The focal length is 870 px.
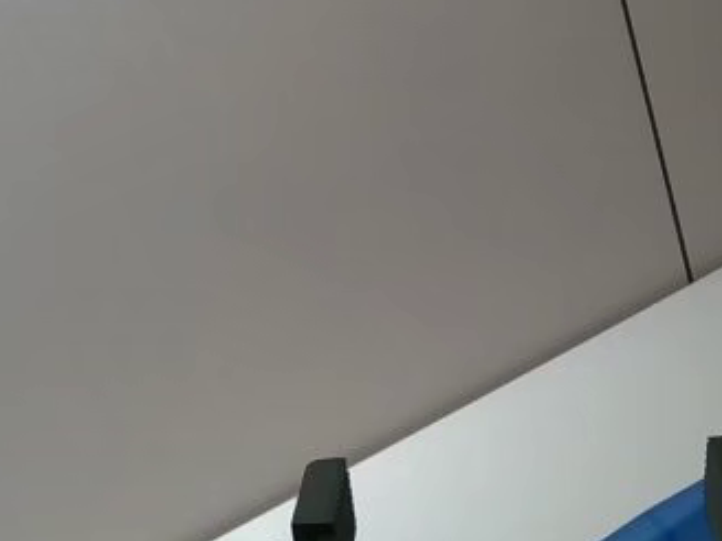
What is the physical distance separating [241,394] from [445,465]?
128 mm

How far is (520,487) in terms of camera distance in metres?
0.485

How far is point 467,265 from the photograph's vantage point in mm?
566

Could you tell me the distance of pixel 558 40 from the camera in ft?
1.802

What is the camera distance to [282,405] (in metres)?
0.546

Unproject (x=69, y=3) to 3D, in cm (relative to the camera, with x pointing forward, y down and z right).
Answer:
(45.7, -13.8, -14.9)

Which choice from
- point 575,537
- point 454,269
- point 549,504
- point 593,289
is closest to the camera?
point 575,537

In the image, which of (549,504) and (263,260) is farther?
(263,260)

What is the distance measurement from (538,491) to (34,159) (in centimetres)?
31.8

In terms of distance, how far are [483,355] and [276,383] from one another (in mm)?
139

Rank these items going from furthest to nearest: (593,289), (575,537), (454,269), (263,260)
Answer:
(593,289) → (454,269) → (263,260) → (575,537)

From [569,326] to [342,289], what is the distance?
17.0 cm

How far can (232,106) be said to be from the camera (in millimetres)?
495

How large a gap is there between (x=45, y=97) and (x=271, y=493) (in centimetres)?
26.5

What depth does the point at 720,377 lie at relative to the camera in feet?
1.671

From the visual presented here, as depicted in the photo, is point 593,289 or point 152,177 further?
point 593,289

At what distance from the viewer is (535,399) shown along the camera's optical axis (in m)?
0.555

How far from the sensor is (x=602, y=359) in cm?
57.2

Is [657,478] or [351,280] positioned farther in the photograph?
[351,280]

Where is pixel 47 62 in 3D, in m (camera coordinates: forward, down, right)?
(0.461, -0.108, -0.159)

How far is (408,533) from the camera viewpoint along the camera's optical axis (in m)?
0.482

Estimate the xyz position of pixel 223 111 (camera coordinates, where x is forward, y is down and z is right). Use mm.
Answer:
(494, -90, -76)

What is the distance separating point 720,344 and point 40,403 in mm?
403
